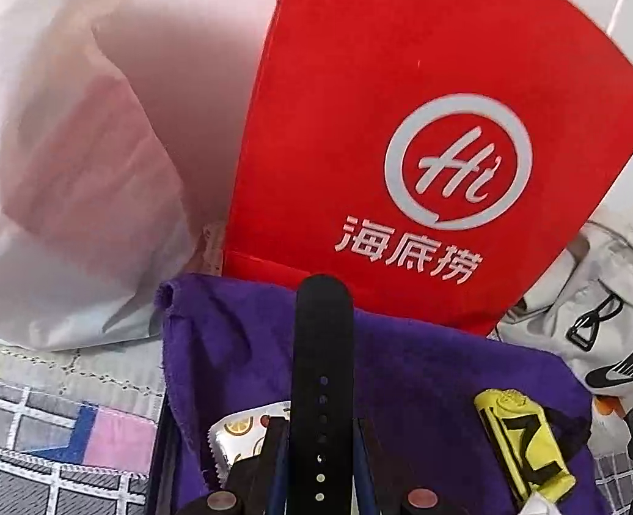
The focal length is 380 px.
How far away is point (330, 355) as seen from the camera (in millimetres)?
115

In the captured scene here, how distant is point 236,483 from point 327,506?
3.6cm

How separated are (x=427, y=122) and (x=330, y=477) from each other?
163 mm

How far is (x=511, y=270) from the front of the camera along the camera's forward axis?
24.2 centimetres

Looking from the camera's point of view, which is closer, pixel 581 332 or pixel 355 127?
pixel 355 127

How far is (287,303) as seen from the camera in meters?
0.24

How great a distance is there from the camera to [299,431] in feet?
0.34

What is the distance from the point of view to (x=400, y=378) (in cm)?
26.0

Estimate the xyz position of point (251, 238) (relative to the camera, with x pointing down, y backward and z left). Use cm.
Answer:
(-1.3, -23.3, 4.0)

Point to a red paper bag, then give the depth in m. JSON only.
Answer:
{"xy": [423, 111], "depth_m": 0.171}

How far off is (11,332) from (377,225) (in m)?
0.23

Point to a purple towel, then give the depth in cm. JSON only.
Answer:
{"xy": [448, 374], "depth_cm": 27.0}

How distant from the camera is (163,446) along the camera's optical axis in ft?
0.51

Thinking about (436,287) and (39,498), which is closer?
(39,498)

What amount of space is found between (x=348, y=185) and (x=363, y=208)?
17mm

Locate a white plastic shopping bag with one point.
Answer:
(2, 153)

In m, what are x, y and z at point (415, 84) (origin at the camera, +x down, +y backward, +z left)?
(-0.085, -0.163, -0.046)

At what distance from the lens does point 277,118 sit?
7.06 inches

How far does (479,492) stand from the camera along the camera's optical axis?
0.20m
